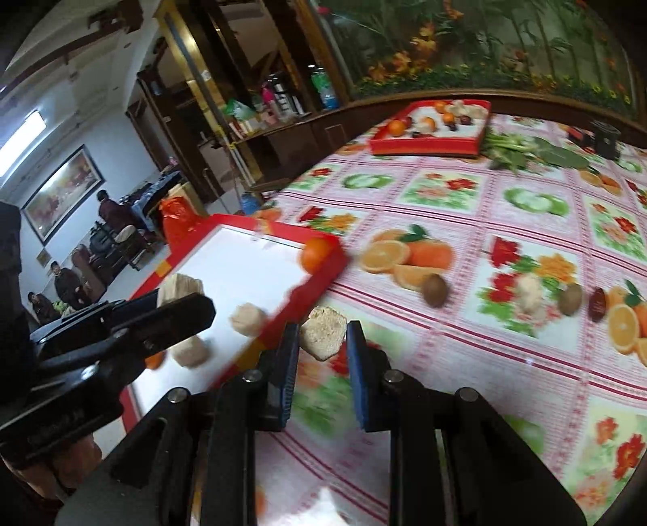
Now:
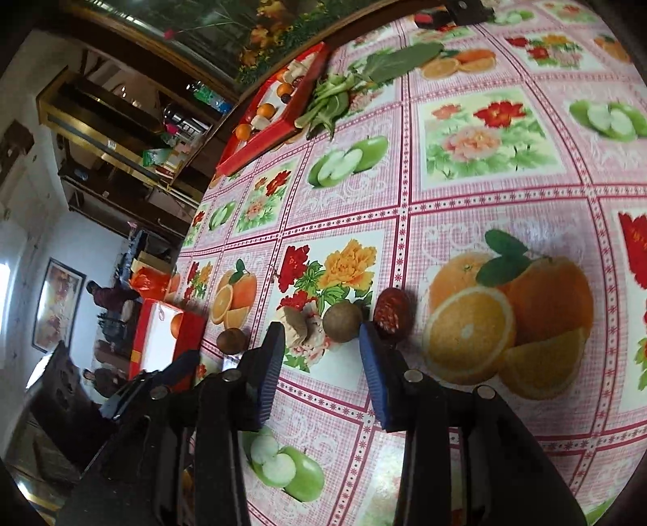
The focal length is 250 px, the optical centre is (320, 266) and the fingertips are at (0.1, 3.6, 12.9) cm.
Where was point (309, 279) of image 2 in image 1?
[524, 266]
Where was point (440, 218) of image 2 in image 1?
[605, 263]
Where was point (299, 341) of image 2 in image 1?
[521, 311]
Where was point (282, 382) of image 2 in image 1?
[504, 346]
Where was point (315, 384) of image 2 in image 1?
[544, 348]
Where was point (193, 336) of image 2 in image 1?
[324, 276]
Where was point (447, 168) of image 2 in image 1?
[605, 239]
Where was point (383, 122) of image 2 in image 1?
[560, 191]
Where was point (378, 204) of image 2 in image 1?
[570, 240]
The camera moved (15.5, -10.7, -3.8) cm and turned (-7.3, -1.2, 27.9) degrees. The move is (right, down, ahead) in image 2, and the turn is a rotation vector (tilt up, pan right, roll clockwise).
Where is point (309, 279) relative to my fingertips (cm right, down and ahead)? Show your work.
Same point in image 1: (524, 266)
Lens distortion: too large to triangulate
Depth ≈ 18.1 cm
Right of the camera = (x − centre x) × depth ÷ focal length = (309 − 320) × 18.1 ÷ 250 = -0.8 cm
Down from the camera = (y − centre y) × depth ÷ focal length = (279 − 266) × 18.1 ÷ 250 = 0.9 cm
Offset = (right, down, depth) − fingertips = (-0.8, 0.9, 18.1) − (0.1, 3.6, 12.9) = (-0.9, -2.7, 5.2) cm
Between the fingers? no
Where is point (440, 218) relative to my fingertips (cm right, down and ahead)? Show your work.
Same point in image 1: (605, 263)
Lens distortion: too large to triangulate
Depth ≈ 12.9 cm
Right of the camera ≈ 6.8 cm
Down from the camera ≈ -2.8 cm
Offset = (right, down, depth) − fingertips = (6.8, -2.8, 12.9) − (0.1, 3.6, 12.9) = (6.7, -6.4, 0.0) cm
Between the fingers? no
